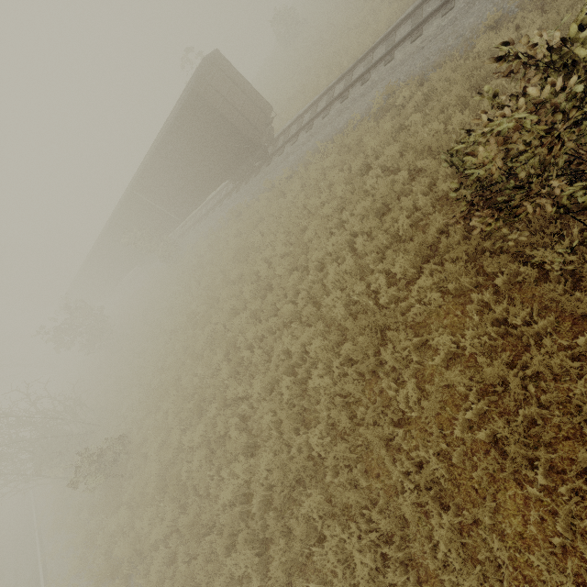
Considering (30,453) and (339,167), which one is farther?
(30,453)

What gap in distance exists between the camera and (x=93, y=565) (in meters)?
10.8

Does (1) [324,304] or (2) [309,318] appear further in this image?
(2) [309,318]

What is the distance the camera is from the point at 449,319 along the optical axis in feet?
18.5

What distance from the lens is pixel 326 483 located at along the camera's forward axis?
5957 mm

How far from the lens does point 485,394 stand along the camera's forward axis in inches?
184

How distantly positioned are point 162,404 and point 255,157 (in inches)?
515

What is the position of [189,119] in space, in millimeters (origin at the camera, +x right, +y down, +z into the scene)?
(-4943, -8254, 13938)

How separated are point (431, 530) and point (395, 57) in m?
13.8

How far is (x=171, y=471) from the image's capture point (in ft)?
30.9

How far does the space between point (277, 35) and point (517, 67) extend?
3325cm

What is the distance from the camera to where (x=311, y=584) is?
4.94 meters

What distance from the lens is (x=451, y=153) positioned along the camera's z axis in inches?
189

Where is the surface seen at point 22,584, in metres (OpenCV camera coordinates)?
(-14.26, 15.32, 15.44)

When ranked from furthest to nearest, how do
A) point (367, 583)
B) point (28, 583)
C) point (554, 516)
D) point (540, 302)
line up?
1. point (28, 583)
2. point (540, 302)
3. point (367, 583)
4. point (554, 516)

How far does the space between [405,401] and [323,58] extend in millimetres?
21557

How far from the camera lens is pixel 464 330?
5.32m

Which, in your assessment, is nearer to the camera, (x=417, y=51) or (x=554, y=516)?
(x=554, y=516)

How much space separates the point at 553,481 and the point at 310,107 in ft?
53.6

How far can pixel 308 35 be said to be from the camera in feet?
82.1

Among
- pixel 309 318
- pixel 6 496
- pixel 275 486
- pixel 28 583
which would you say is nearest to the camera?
pixel 275 486
